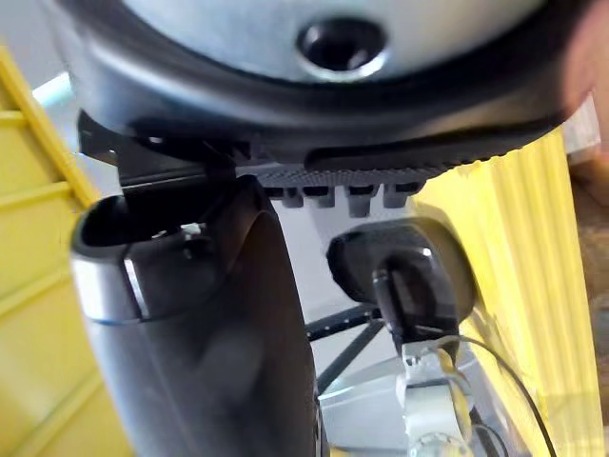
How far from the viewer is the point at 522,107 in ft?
0.18

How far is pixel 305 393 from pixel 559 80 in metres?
0.10

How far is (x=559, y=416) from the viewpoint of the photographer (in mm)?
263

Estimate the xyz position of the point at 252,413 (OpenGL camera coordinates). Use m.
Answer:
(-0.014, -0.042, -0.068)

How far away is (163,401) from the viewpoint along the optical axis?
0.202ft

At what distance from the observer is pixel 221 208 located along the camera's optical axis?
61mm

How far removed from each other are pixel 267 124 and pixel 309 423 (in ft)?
0.28

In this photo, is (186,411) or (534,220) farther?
(534,220)

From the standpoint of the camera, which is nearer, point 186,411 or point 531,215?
point 186,411

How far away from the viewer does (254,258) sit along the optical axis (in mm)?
68

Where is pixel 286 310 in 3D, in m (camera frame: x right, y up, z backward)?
(-0.007, -0.022, -0.080)

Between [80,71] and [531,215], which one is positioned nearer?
[80,71]

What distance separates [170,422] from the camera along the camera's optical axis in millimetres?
64

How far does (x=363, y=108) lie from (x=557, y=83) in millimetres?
36

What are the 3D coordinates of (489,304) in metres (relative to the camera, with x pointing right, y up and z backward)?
(0.181, -0.072, -0.292)

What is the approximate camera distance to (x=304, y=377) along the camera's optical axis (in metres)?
0.09

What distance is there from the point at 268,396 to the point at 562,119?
0.298ft

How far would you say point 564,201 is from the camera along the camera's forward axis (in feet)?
0.49

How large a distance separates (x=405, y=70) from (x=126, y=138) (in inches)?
2.35

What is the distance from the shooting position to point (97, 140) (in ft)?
0.22

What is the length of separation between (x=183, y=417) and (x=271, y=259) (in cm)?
4.0
